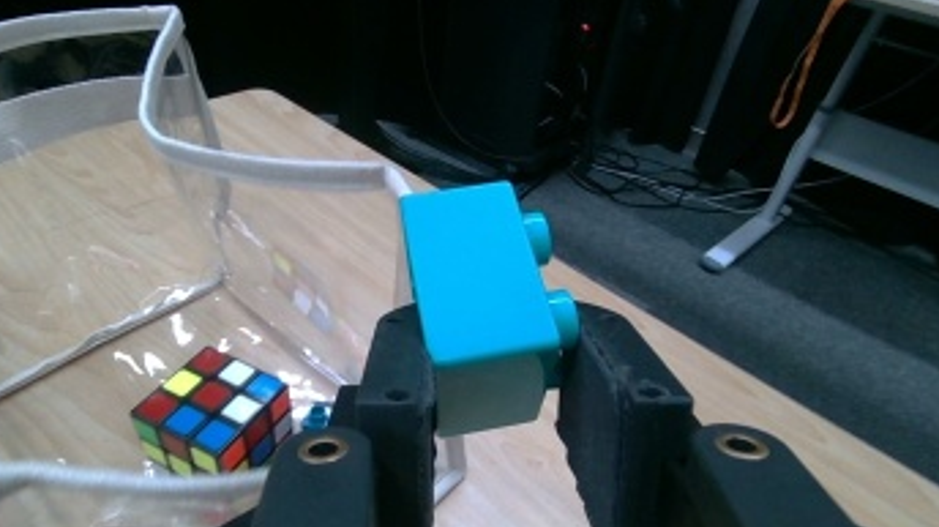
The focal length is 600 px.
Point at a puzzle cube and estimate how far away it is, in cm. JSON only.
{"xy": [211, 421], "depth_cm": 29.2}
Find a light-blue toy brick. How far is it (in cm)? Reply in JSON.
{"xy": [500, 323], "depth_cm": 8.9}
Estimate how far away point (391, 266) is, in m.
0.490
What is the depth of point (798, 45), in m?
1.701
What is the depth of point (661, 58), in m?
2.006
